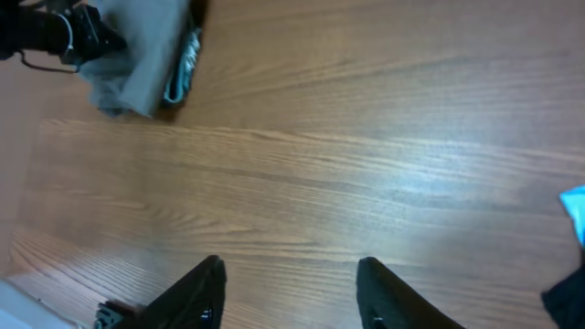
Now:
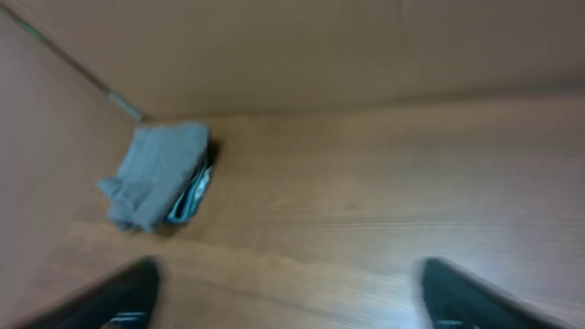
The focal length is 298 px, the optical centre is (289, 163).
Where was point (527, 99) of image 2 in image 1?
out of view
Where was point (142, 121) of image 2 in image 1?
out of view
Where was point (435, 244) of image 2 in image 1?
[445, 97]
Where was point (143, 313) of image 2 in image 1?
on the gripper
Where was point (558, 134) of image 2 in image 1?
out of view
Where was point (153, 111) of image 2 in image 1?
out of view
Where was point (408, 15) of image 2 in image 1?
out of view
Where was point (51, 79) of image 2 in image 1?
out of view
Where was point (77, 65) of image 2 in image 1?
out of view
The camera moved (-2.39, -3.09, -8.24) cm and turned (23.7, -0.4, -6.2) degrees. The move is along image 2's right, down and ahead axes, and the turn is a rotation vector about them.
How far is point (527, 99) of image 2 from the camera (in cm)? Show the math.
In image 1: out of view, so can't triangulate
Estimated depth ~ 54.9 cm
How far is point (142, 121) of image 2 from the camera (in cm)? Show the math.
In image 1: out of view, so can't triangulate
Estimated depth ~ 105.5 cm
